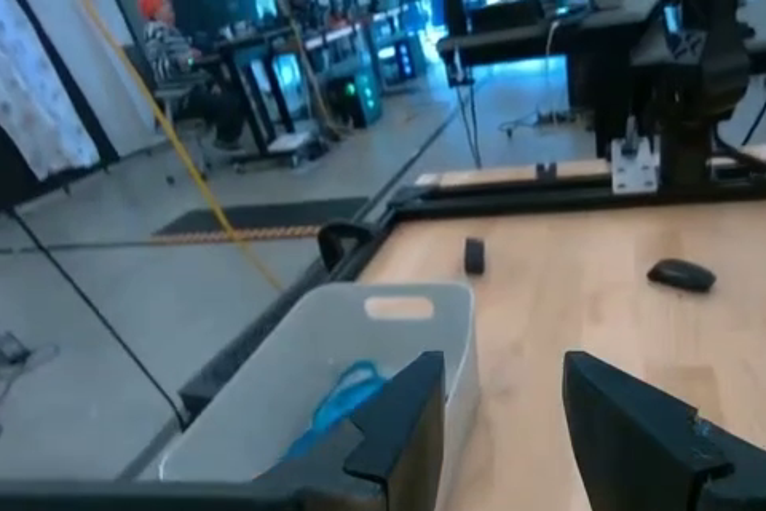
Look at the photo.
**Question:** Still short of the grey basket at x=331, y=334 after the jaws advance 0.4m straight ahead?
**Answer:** no

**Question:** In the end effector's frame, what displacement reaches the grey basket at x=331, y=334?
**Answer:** left: 4.6in / down: 4.7in / forward: 11.2in

